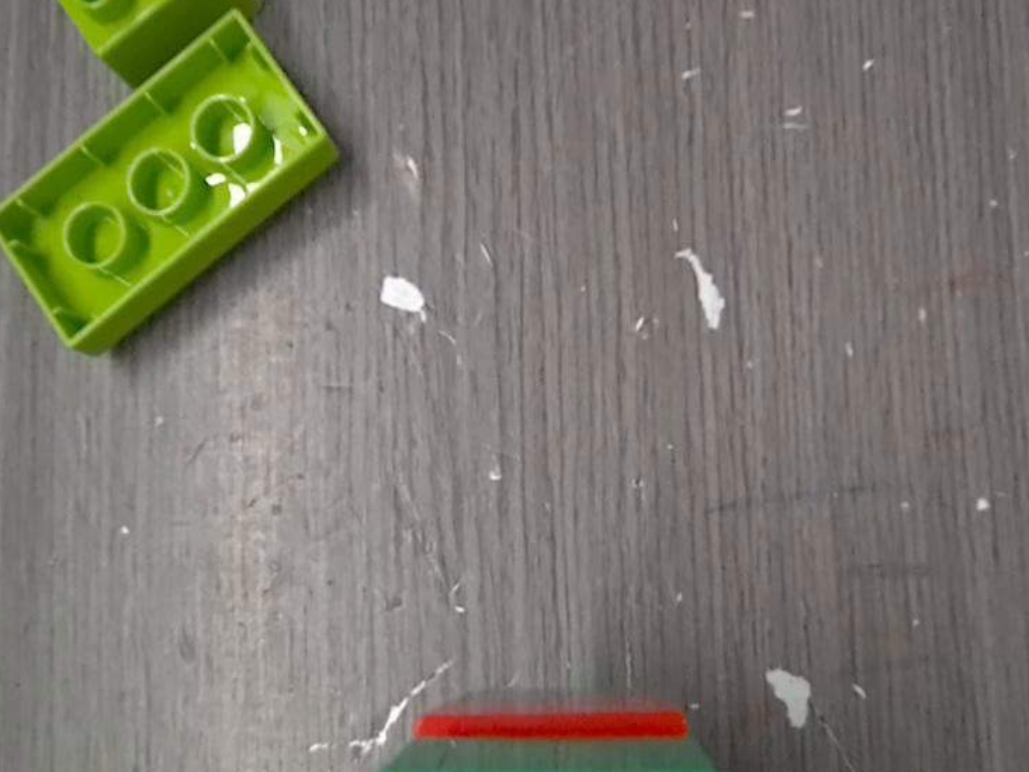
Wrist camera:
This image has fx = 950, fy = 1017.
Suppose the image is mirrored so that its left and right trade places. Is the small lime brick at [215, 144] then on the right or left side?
Right.
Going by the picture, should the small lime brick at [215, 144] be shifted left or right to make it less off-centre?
Right.
